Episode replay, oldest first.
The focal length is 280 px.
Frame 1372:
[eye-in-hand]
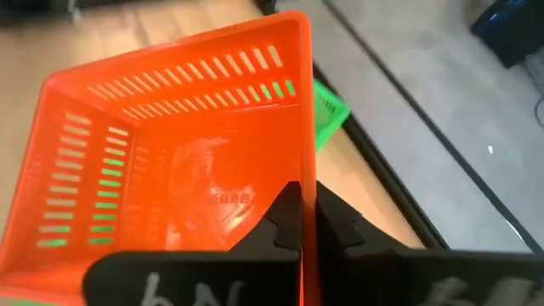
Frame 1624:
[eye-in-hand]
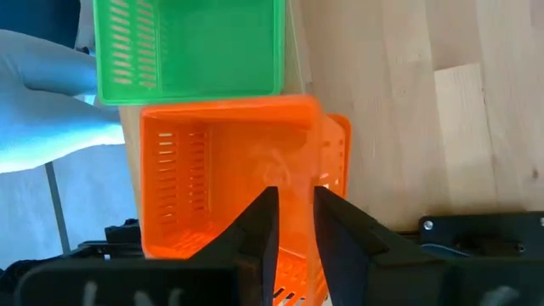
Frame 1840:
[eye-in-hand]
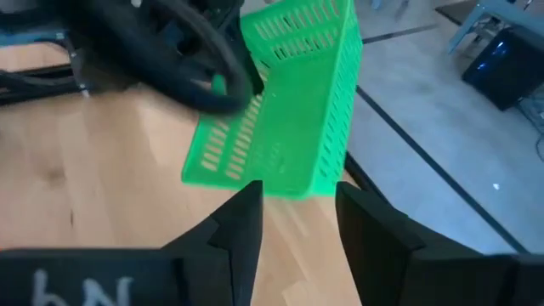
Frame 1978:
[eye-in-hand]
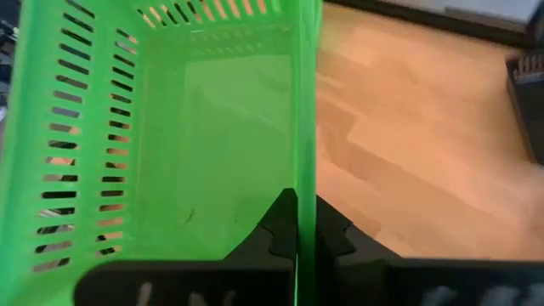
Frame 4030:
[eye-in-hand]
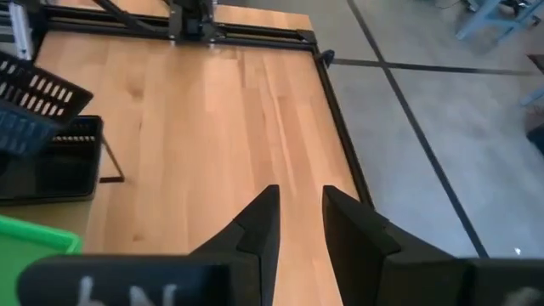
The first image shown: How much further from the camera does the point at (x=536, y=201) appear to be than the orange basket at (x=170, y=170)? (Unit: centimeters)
168.4 cm.

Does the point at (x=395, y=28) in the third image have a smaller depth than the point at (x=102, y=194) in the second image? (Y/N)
N.

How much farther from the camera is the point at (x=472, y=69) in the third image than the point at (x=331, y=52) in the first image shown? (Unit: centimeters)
94.3 cm.

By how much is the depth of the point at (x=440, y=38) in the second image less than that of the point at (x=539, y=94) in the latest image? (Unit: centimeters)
253.3 cm.

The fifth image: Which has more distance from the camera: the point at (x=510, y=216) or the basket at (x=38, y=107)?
The point at (x=510, y=216).

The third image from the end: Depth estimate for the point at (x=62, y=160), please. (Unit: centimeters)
47.9 cm.

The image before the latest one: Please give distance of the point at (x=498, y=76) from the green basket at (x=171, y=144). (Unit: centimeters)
48.2 cm.

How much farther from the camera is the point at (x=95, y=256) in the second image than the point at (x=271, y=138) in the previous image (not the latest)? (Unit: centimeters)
26.4 cm.

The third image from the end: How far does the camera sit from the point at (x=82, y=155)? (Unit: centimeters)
49.1 cm.

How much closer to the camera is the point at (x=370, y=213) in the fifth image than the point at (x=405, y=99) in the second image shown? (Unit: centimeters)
24.8 cm.

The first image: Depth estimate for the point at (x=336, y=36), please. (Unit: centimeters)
215.0 cm.

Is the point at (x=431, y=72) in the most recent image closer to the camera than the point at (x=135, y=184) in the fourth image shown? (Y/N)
N.

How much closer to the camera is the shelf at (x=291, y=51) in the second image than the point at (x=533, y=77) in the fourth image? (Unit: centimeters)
14.8 cm.

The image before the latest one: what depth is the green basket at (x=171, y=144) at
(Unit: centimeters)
19.3 cm.

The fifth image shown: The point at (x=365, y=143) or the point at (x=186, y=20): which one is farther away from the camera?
The point at (x=365, y=143).

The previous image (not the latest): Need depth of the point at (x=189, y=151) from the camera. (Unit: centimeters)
18.9 cm.

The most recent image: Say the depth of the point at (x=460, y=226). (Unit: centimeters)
185.5 cm.

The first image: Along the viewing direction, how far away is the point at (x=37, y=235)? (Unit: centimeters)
16.0 cm.

